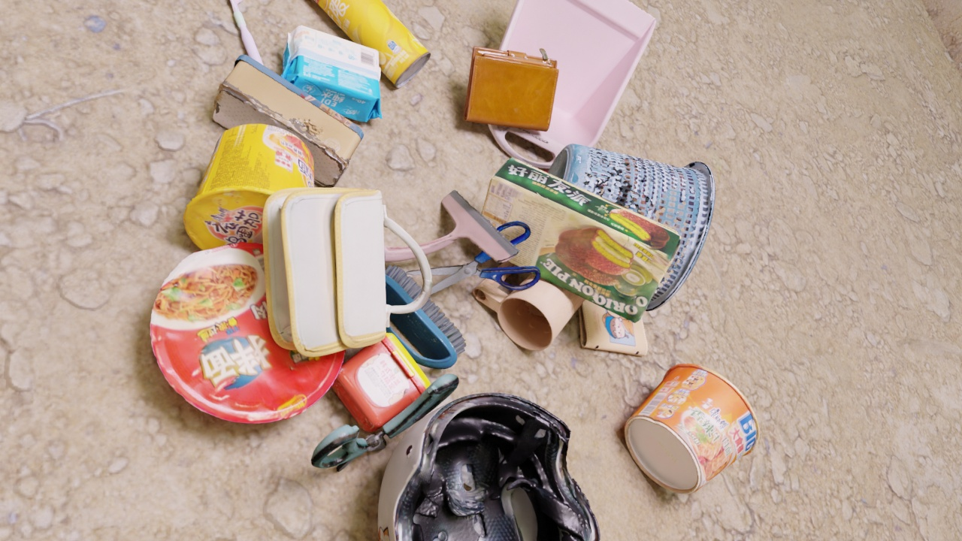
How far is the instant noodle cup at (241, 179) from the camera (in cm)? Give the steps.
Edges: (199, 185), (314, 185)
True span: about 12.6 cm
Span in pixels = 314 - 199 = 115 px
Focal length: about 690 px
Depth = focal length * true span / span in pixels = 690 * 12.6 / 115 = 75.6 cm
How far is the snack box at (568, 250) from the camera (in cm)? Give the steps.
Edges: (485, 195), (663, 278)
True span: about 24.7 cm
Span in pixels = sqrt((663 - 485)^2 + (278 - 195)^2) = 196 px
Depth = focal length * true span / span in pixels = 690 * 24.7 / 196 = 87.0 cm
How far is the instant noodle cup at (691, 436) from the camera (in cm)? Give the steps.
Edges: (731, 383), (651, 480)
True span: about 16.7 cm
Span in pixels = sqrt((731 - 651)^2 + (480 - 383)^2) = 126 px
Depth = focal length * true span / span in pixels = 690 * 16.7 / 126 = 91.5 cm
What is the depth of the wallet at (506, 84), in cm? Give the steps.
Edges: (468, 83), (554, 95)
True span: about 12.7 cm
Span in pixels = sqrt((554 - 468)^2 + (95 - 83)^2) = 87 px
Depth = focal length * true span / span in pixels = 690 * 12.7 / 87 = 100.7 cm
